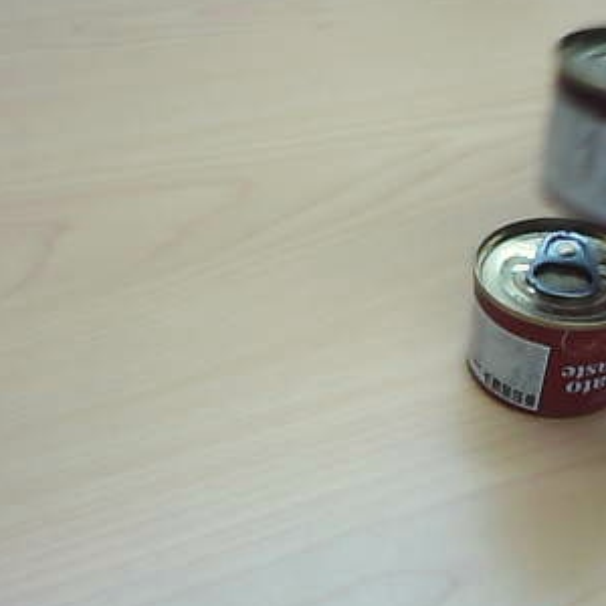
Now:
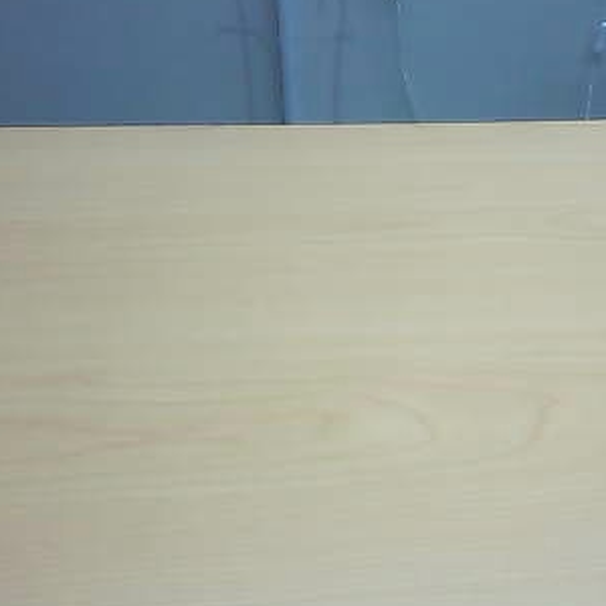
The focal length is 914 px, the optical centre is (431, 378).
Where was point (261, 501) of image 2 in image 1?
out of view
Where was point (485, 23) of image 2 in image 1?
out of view
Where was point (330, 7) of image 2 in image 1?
out of view
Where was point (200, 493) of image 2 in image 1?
out of view
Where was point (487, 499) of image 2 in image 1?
out of view
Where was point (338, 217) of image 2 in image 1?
out of view
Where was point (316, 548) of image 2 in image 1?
out of view
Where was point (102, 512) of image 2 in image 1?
out of view
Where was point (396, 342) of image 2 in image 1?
out of view
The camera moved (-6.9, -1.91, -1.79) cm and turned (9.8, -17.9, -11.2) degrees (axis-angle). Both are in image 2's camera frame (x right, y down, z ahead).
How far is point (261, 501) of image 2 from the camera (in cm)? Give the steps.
Match in image 1: out of view, so can't triangulate
Depth ≈ 33.5 cm
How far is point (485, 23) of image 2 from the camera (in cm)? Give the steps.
Match in image 1: out of view, so can't triangulate
Depth ≈ 184.8 cm
